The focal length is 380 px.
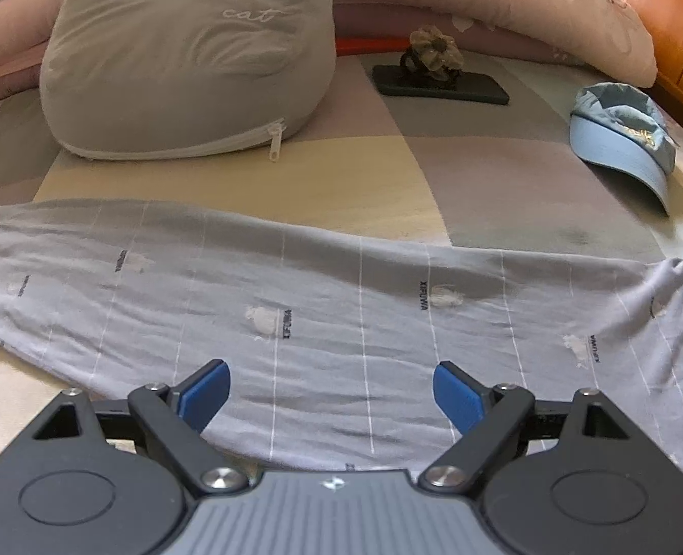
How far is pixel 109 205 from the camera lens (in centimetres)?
25.1

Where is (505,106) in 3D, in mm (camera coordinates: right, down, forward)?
(194, -201, 389)

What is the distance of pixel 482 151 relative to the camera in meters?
0.323

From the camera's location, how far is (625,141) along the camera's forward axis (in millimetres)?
322

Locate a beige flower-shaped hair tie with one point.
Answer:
(432, 51)

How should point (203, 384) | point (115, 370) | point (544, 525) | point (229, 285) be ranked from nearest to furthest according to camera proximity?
1. point (544, 525)
2. point (203, 384)
3. point (115, 370)
4. point (229, 285)

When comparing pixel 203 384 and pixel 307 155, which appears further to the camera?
pixel 307 155

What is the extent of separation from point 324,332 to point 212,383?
0.313ft

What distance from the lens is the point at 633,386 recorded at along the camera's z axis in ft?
0.624

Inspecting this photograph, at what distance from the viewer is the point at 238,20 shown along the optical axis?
0.264 meters

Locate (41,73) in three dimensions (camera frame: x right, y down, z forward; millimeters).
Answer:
(-295, -203, 246)

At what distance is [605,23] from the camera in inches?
17.34

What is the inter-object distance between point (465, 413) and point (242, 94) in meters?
0.277

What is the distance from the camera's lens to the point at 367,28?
0.425 meters

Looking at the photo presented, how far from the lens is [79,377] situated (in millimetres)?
172

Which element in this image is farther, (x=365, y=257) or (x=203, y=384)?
(x=365, y=257)

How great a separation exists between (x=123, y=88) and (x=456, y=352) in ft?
1.065

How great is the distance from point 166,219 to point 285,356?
136 millimetres

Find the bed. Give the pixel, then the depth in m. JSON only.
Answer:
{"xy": [414, 161], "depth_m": 0.303}
